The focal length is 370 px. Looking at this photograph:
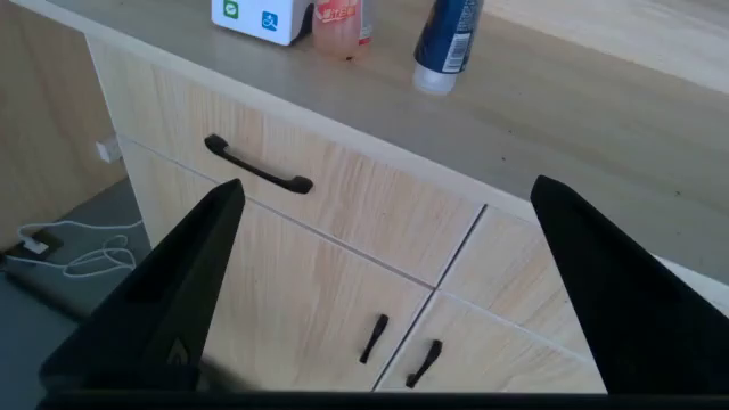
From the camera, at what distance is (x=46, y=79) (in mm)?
1154

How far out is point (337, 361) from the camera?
1.986 ft

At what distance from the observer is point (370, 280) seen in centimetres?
40.5

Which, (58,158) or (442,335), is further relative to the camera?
(58,158)

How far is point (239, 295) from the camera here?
0.589m

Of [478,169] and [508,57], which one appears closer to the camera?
[478,169]

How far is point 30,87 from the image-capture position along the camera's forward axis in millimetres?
1128

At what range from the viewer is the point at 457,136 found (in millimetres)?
351

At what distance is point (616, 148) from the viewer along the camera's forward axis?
0.412 metres

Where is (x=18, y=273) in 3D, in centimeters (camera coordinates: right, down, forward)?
(-114.4, 22.5, 122.6)

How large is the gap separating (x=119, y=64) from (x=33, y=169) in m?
1.215

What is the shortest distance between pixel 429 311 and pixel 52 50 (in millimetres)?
1397

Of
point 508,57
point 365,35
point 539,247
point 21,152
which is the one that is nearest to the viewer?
point 539,247

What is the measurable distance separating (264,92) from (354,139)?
3.88 inches

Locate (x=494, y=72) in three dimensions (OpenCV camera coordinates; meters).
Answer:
(0.173, -0.175, 0.484)

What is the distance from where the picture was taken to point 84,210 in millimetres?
1488

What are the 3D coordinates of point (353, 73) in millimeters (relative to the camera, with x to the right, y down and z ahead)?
(-10, -144, 403)

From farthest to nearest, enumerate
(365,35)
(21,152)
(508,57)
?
(21,152) → (508,57) → (365,35)

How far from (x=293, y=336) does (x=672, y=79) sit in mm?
742

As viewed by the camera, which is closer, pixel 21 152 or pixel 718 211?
pixel 718 211

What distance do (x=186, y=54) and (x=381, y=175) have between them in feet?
0.750

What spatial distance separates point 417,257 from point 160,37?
0.344 meters

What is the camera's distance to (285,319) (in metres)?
0.574
